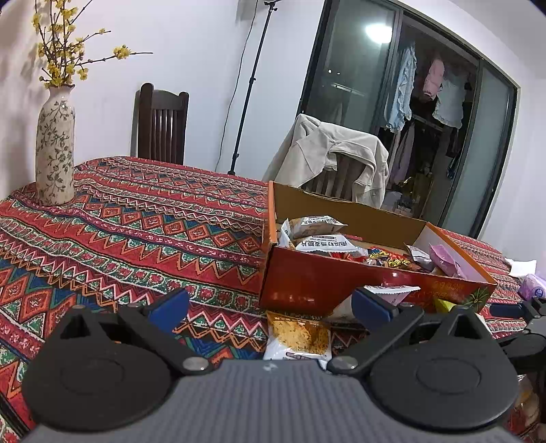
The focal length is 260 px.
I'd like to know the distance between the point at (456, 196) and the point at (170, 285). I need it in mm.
2776 millimeters

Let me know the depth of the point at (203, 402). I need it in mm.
44 millimeters

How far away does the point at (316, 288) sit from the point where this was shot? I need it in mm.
228 millimeters

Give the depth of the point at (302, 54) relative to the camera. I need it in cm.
159.1 centimeters

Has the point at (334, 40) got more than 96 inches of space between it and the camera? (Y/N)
N

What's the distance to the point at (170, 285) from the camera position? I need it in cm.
23.9 centimeters

